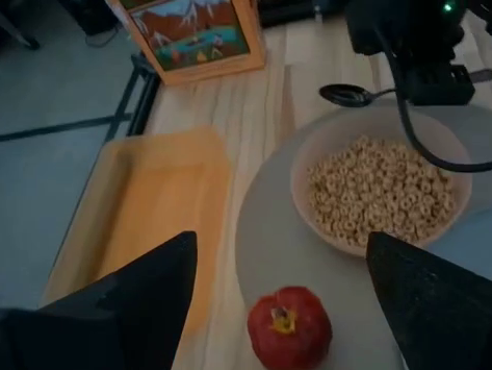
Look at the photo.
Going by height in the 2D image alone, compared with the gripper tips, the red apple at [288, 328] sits lower.
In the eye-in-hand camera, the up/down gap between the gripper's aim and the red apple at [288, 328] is 14.0 cm down.
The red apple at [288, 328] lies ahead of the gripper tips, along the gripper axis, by 11.8 cm.
